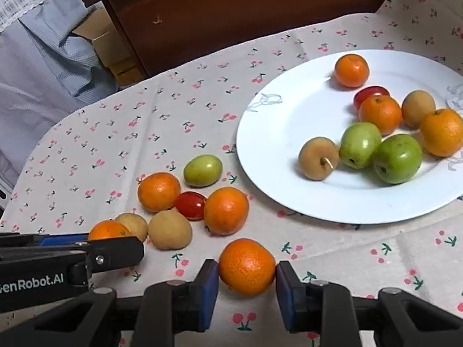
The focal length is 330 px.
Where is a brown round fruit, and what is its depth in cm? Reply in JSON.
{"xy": [318, 158], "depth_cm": 21.0}
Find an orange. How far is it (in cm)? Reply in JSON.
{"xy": [246, 265], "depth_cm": 14.1}
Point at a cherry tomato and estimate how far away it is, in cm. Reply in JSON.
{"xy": [375, 90], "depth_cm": 24.5}
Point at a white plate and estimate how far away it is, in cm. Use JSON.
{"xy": [303, 106], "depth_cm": 28.7}
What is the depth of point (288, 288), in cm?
11.2
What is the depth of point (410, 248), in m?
0.17
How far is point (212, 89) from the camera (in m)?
0.36
